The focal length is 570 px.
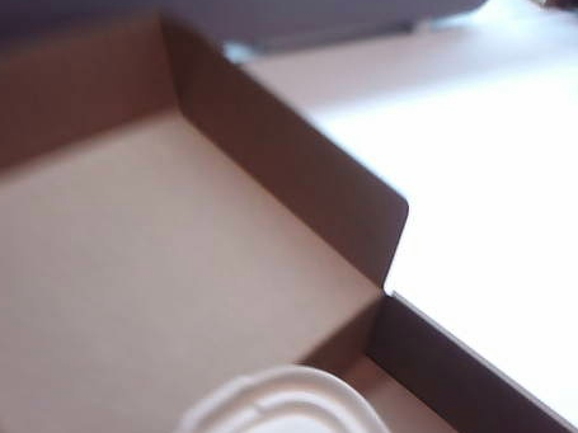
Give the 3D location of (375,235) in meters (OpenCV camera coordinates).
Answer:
(0.047, 0.010, 0.311)

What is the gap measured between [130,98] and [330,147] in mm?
132

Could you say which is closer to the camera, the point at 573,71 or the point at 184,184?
the point at 184,184

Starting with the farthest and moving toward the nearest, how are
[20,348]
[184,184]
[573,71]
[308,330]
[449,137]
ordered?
[573,71]
[449,137]
[184,184]
[308,330]
[20,348]

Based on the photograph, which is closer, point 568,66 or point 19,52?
point 19,52

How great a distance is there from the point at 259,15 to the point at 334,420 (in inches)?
15.58

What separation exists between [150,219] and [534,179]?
14.42 inches

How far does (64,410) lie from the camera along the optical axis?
243 millimetres

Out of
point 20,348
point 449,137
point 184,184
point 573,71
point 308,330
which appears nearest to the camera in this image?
point 20,348

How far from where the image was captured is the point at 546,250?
45.9cm

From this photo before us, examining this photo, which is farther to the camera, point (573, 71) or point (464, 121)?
point (573, 71)

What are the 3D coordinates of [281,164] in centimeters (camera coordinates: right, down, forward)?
(-0.5, -3.1, 34.6)

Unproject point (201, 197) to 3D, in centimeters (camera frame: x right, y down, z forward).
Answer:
(-5.1, -1.1, 33.8)

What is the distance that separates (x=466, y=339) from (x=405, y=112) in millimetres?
263

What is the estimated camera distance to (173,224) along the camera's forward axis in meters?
0.32

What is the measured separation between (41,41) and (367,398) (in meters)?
0.27

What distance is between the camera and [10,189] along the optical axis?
313 millimetres

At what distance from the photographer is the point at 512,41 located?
0.73 meters

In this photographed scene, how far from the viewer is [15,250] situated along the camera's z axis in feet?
0.95

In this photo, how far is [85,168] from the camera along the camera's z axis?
334 mm

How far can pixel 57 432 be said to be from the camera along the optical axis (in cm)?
23.7

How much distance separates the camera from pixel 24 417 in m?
0.24

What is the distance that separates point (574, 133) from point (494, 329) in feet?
0.99
